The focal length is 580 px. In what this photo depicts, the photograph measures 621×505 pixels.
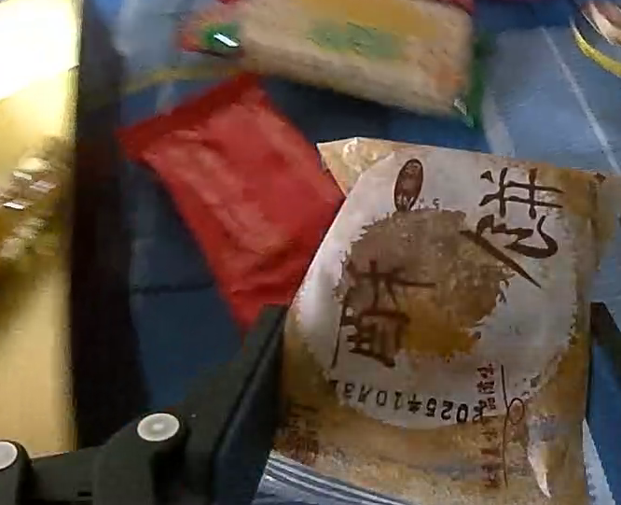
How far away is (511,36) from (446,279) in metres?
0.17

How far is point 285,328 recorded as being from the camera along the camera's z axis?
0.338 feet

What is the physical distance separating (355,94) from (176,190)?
70 mm

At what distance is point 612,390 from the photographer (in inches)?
3.18

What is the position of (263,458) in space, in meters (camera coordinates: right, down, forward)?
(-0.009, 0.034, 0.091)

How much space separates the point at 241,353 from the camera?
3.80 inches

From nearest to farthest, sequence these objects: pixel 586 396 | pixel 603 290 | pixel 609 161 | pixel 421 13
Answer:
pixel 586 396, pixel 603 290, pixel 609 161, pixel 421 13

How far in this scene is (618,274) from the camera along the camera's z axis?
0.505 ft

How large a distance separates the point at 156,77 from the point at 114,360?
13.1 cm

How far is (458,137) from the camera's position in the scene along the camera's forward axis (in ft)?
0.63

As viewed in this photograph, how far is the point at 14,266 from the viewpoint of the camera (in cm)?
19.9

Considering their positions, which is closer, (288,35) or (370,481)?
(370,481)

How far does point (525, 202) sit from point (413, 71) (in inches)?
4.05

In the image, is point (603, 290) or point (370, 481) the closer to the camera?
point (370, 481)

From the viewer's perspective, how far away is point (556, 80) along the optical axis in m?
0.20

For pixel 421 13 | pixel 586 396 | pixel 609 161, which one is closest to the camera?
pixel 586 396

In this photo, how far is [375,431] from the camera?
91mm

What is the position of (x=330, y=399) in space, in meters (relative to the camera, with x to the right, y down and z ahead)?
(0.003, 0.025, 0.095)

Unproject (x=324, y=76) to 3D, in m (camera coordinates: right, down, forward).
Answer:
(0.004, -0.061, 0.192)

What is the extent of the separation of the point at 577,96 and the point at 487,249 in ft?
0.43

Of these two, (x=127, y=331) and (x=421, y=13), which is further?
(x=421, y=13)

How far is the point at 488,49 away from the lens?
21.5 cm

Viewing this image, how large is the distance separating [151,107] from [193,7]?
0.07 m
